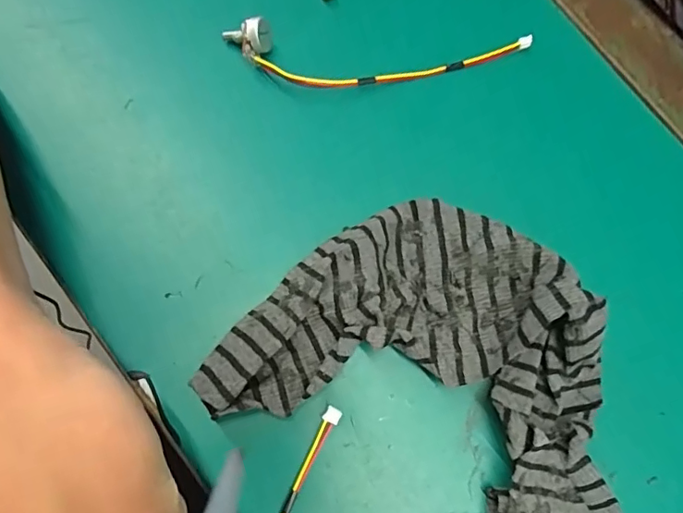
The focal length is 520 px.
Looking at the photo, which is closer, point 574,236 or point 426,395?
point 426,395

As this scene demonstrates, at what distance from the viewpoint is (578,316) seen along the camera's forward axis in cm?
22.2

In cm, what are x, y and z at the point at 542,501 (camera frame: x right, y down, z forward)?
(8.7, 10.7, 21.5)

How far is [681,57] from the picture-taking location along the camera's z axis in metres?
0.301

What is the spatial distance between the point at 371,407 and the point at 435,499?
0.051 metres

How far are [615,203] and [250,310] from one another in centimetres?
21.1

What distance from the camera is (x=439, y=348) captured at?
0.781ft

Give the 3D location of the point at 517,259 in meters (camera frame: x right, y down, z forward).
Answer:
(0.084, 0.002, 0.248)

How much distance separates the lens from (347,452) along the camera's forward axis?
232 mm

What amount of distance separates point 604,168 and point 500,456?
17.0 centimetres

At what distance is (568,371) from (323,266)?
124mm

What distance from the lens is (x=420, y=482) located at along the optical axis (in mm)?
230

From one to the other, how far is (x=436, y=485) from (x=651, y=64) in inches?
10.11

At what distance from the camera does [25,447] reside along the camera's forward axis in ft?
0.445

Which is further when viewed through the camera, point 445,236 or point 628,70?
point 628,70

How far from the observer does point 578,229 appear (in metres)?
0.296

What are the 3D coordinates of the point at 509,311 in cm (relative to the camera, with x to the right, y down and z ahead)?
(8.2, 2.7, 24.9)

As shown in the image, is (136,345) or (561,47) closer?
(136,345)

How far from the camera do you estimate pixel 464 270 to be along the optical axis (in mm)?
248

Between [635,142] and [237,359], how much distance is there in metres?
0.243

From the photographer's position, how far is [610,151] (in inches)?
11.56

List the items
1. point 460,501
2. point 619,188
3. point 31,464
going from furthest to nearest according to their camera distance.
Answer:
1. point 619,188
2. point 460,501
3. point 31,464

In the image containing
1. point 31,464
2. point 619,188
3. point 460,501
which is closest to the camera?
point 31,464
